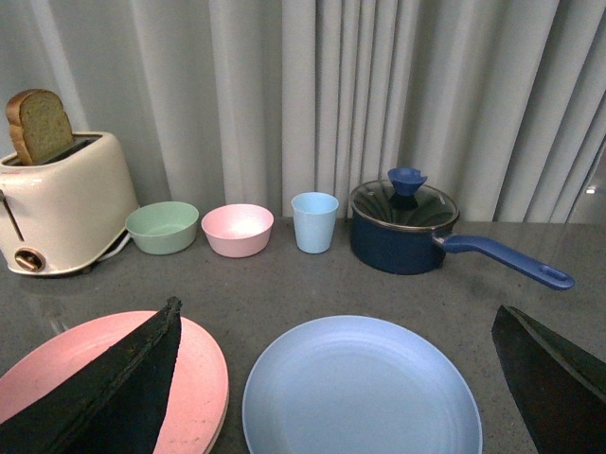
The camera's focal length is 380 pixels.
depth diff pixel (187, 33) - pixel (496, 250) ... 12.7 cm
front-most of pixel (436, 82), pixel (156, 177) ... pixel (436, 82)
pixel (371, 68) depth from viewpoint ... 57.8 cm
pixel (482, 410) depth beyond pixel (179, 331) ... 27.9 cm
point-to-point distance pixel (436, 82)–pixel (496, 250) ... 30.0 cm
